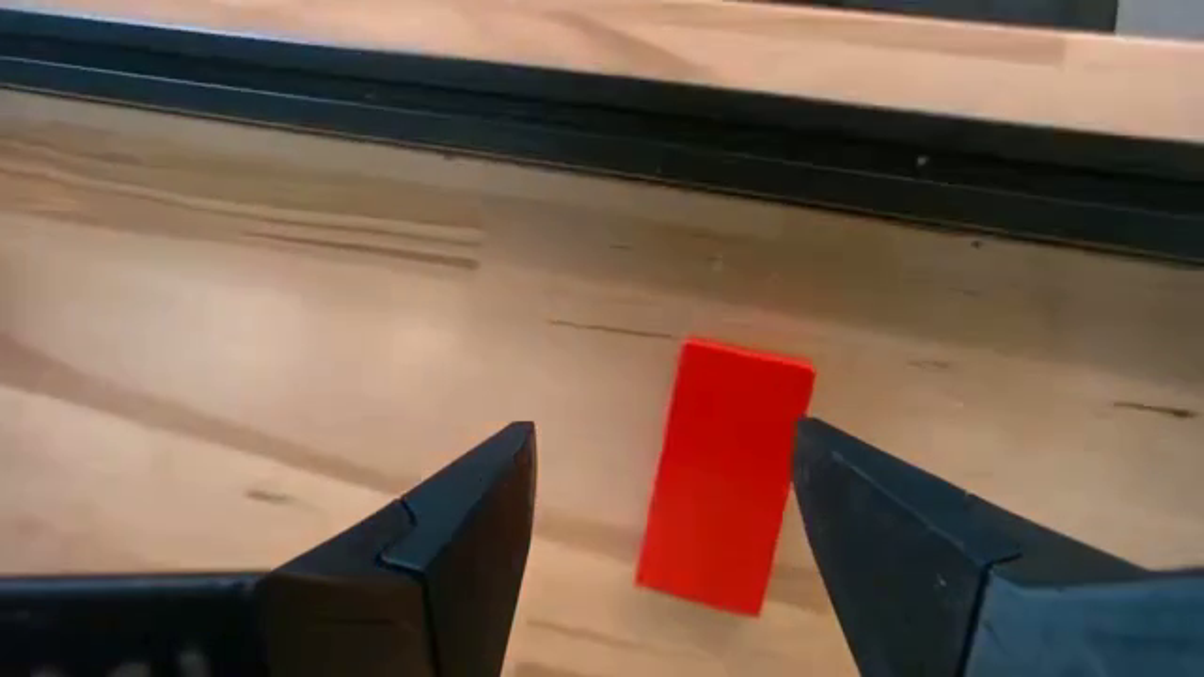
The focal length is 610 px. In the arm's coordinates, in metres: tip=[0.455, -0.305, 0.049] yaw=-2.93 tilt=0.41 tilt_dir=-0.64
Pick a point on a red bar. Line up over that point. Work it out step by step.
Red bar: at (725, 476)
Going straight down, the gripper lands at: (698, 414)
Gap right in the picture ≈ 0.006 m
Gap up in the picture ≈ -0.015 m
Picture right, in the arm's axes = (cos(yaw), sin(yaw)) = (cos(-2.93), sin(-2.93)) = (-0.978, -0.210)
Picture up, in the arm's axes = (-sin(yaw), cos(yaw)) = (0.210, -0.978)
Move = gap right * picture right + gap up * picture up = 0.006 * (-0.978, -0.210) + (-0.015) * (0.210, -0.978) = (-0.009, 0.013) m
Goal = tip + move = (0.455, -0.305) + (-0.009, 0.013) = (0.446, -0.292) m
Distance to move = sqrt((-0.009)^2 + 0.013^2) = 0.016 m
Lined up to begin with (within 0.02 m)? 0.016 < 0.02, so yes
